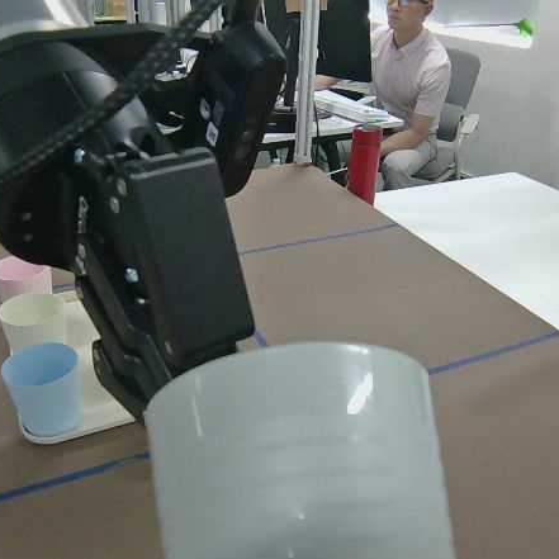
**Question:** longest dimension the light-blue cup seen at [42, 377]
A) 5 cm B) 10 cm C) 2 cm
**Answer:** B

